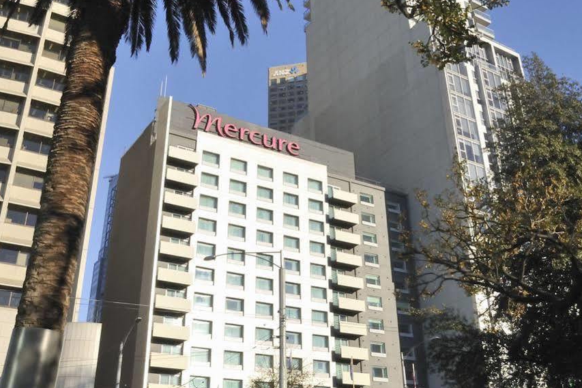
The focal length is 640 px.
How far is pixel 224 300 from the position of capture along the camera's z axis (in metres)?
68.8

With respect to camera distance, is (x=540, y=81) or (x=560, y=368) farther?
(x=540, y=81)

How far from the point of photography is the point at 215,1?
16.5 m

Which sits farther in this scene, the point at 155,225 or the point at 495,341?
the point at 155,225

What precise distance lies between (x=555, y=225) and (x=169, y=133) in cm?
5638

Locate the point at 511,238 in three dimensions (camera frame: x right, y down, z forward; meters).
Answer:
(6.28, 1.17, 18.43)

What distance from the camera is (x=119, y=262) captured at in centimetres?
7456

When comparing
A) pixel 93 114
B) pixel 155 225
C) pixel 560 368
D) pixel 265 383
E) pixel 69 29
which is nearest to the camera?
pixel 93 114

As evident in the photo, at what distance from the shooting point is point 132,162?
79.5 metres

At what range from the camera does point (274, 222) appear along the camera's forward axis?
77.2 metres

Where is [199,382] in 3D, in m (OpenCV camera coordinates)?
(-8.61, 17.53, 64.66)

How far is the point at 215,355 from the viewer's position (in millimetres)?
66545

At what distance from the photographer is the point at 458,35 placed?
8793mm

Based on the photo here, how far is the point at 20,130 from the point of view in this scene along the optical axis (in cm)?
5678

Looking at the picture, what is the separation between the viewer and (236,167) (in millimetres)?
76720

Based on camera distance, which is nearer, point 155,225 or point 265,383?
point 265,383

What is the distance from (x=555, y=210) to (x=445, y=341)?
13.2 meters

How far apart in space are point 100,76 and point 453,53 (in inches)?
241

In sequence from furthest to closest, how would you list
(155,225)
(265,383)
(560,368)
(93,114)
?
(155,225)
(265,383)
(560,368)
(93,114)

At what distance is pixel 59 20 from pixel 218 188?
81.6 feet

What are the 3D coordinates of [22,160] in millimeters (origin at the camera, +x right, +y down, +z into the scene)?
(-23113, -3173, 56274)

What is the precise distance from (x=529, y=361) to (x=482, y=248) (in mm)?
10411

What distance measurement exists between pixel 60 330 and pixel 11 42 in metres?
57.6
